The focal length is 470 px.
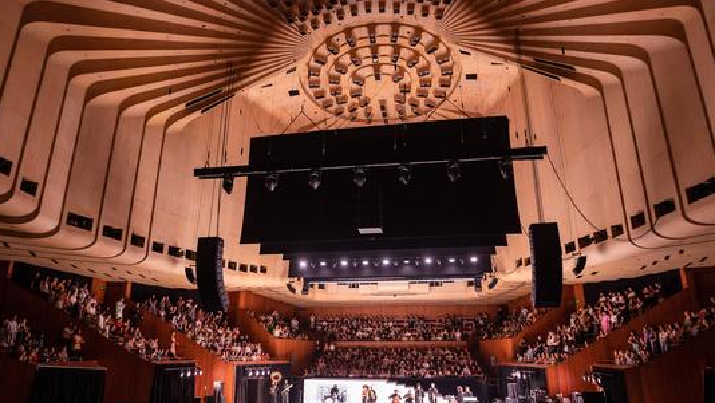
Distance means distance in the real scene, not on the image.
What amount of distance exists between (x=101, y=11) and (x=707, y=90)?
1207 centimetres

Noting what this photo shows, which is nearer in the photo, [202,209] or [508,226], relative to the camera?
[508,226]

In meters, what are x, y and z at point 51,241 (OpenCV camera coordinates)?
(-7.63, 1.00, 11.63)

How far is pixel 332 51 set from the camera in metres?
13.1

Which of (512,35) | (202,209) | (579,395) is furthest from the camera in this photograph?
(202,209)

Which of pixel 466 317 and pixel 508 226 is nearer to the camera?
pixel 508 226

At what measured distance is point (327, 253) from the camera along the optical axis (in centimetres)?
1527

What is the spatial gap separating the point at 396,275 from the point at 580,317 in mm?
7373

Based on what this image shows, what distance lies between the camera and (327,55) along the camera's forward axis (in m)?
13.6

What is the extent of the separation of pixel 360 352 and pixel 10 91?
20.4 metres

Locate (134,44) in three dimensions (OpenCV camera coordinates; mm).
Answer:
(-5150, -3622, 10681)

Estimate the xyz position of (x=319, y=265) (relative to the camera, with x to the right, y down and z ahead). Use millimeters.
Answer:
(-1567, 2633, 19187)

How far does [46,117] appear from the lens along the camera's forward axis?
10414 mm

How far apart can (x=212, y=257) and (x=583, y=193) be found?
34.8 feet

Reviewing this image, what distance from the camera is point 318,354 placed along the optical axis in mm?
26492

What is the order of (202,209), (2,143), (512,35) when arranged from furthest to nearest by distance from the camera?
(202,209)
(512,35)
(2,143)

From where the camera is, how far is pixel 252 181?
46.1 feet

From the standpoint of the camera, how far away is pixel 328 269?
62.5 ft

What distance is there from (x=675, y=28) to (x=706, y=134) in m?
2.24

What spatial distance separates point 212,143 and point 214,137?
284 mm

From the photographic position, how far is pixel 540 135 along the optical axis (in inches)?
638

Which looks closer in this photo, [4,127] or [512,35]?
[4,127]

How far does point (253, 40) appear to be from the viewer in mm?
11680
